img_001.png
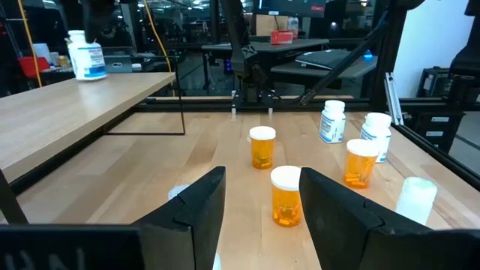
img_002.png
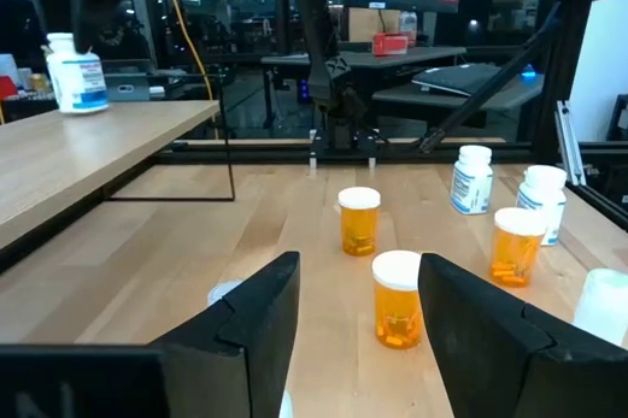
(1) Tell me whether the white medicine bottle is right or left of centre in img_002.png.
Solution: right
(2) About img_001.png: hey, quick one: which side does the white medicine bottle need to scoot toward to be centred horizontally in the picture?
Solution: left
